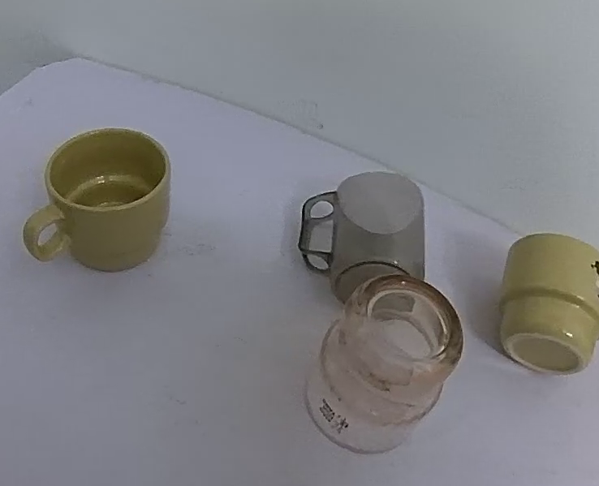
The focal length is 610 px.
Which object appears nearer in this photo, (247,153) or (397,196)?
(397,196)

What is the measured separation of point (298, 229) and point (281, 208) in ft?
0.084

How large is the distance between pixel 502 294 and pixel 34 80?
1.602 ft

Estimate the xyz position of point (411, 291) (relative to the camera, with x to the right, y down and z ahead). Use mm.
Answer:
(64, 26, 349)

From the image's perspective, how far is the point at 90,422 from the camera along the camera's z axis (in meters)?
0.355

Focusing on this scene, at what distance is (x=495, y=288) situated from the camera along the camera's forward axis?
0.502 meters

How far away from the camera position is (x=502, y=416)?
415 millimetres

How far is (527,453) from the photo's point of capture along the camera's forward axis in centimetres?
39.8

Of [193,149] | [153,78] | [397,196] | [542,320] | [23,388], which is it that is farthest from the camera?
[153,78]

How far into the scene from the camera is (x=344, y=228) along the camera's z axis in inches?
17.41

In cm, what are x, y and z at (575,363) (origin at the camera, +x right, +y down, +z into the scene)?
(20.6, 7.5, 41.4)

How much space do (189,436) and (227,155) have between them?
0.273 m

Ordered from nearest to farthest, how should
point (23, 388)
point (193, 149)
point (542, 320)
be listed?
point (23, 388) → point (542, 320) → point (193, 149)

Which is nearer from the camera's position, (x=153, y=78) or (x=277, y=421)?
(x=277, y=421)

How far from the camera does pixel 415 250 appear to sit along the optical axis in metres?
0.435

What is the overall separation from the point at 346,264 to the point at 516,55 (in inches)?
9.05

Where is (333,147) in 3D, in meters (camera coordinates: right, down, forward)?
(0.035, -0.092, 0.584)

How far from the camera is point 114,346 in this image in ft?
1.298

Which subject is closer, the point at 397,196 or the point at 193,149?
the point at 397,196

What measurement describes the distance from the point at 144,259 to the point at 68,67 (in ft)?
0.954

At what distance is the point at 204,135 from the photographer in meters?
0.560

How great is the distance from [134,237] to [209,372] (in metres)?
0.105

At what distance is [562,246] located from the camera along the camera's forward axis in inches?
16.69
